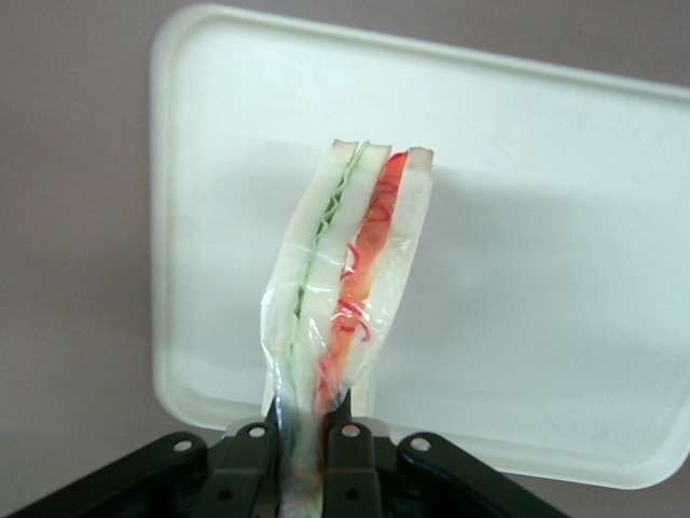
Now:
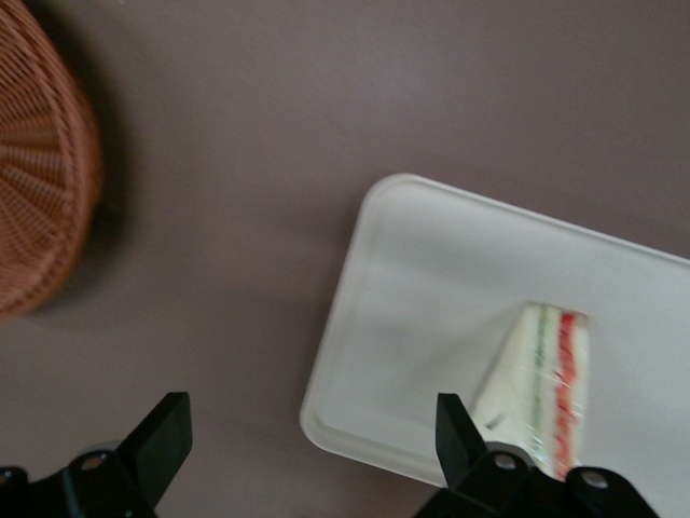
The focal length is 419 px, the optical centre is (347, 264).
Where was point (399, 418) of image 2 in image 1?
hidden
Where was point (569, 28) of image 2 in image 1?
out of view
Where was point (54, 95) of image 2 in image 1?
out of view
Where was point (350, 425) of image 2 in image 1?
[229, 390]
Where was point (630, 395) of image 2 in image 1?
[575, 292]
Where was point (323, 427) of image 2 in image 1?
[196, 398]
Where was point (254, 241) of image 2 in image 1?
[31, 155]
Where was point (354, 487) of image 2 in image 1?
hidden
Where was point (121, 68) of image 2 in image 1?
out of view
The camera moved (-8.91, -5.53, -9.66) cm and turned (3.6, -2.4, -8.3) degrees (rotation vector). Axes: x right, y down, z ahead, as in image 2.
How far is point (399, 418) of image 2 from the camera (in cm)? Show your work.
Same point in image 1: hidden, so can't triangulate
Estimated depth ≈ 38.5 cm
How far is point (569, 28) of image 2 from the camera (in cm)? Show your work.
Same point in image 1: out of view, so can't triangulate
Estimated depth ≈ 28.4 cm
